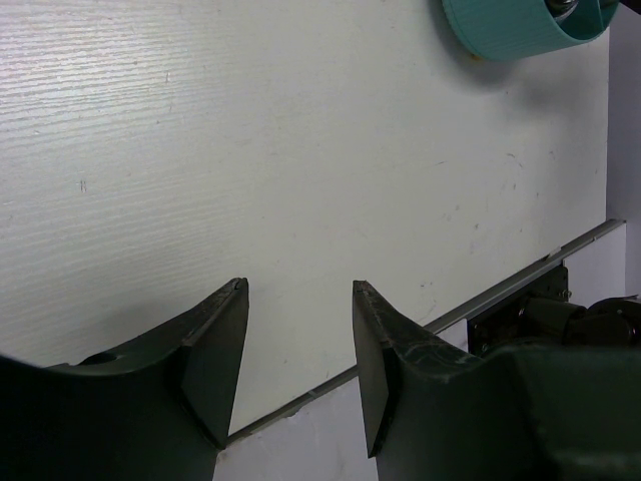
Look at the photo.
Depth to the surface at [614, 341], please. 371 mm.
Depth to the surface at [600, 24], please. 319 mm.
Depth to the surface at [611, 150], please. 580 mm.
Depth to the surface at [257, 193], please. 283 mm.
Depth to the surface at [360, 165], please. 327 mm.
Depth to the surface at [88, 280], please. 233 mm.
